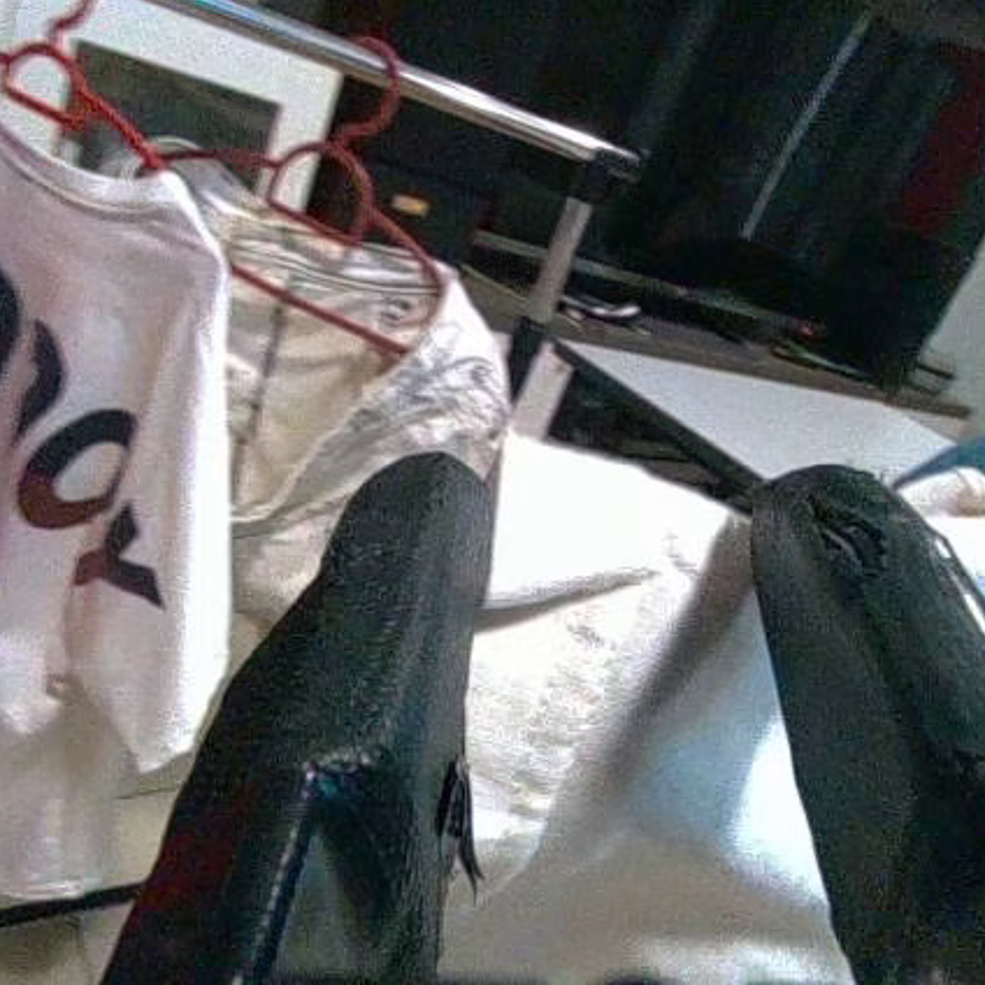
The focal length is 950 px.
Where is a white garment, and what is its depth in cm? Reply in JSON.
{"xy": [68, 286], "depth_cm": 53.3}
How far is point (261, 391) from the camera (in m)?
0.715
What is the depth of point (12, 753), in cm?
59.1
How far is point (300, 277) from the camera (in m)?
0.671
